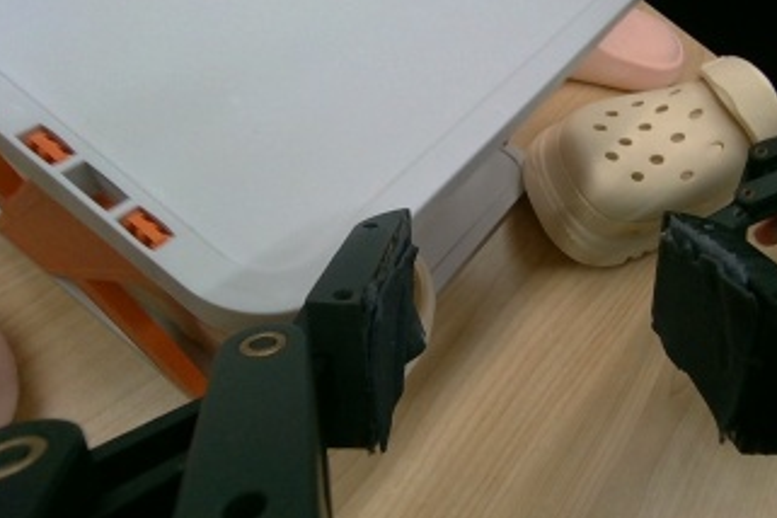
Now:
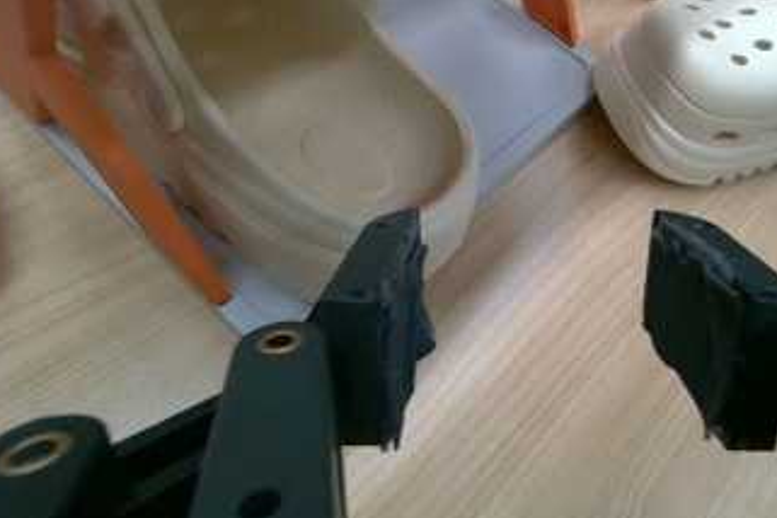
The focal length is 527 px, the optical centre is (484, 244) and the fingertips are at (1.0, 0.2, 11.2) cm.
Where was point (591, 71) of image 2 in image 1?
[521, 169]
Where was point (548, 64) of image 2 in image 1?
[488, 163]
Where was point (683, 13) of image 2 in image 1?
[593, 133]
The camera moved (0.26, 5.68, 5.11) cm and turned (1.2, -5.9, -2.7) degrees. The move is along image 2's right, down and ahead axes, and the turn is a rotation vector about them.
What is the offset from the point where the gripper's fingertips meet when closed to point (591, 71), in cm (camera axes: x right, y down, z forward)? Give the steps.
Same point in image 1: (521, 169)
Lens distortion: small
Corrected for the turn = (521, 169) rotated by (-1.2, 5.9, 2.7) degrees = (579, 182)
Disparity in y = 182 - 71 = 111 px
Pixels from centre = 182 - 244 = -62 px
Depth = (focal length · move down - pixels from centre · move ahead) / disparity = (527 · 5.68 - (-62) · 5.11) / 111 = (2993.36 - (-316.82)) / 111 = 3310.18 / 111 = 29.8 cm
Right of the camera = (x - centre x) · depth / focal length = (591 - 484) · 29.8 / 527 = 6.1 cm
Down from the camera = (y - centre y) · depth / focal length = (71 - 244) · 29.8 / 527 = -9.8 cm
From the fingertips = (right, down, depth) - fingertips = (6.1, -9.8, 29.8) - (1.0, 0.2, 11.2) = (5.1, -10.0, 18.6) cm
Between the fingers? no
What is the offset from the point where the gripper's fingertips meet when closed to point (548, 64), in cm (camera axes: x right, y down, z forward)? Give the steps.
Same point in image 1: (488, 163)
Lens distortion: small
Corrected for the turn = (488, 163) rotated by (-1.2, 5.9, 2.7) degrees = (546, 175)
Disparity in y = 175 - 64 = 111 px
Pixels from centre = 175 - 244 = -69 px
Depth = (focal length · move down - pixels from centre · move ahead) / disparity = (527 · 5.68 - (-69) · 5.11) / 111 = (2993.36 - (-352.59)) / 111 = 3345.95 / 111 = 30.1 cm
Right of the camera = (x - centre x) · depth / focal length = (548 - 484) · 30.1 / 527 = 3.7 cm
Down from the camera = (y - centre y) · depth / focal length = (64 - 244) · 30.1 / 527 = -10.3 cm
From the fingertips = (right, down, depth) - fingertips = (3.7, -10.3, 30.1) - (1.0, 0.2, 11.2) = (2.7, -10.5, 18.9) cm
Between the fingers? no
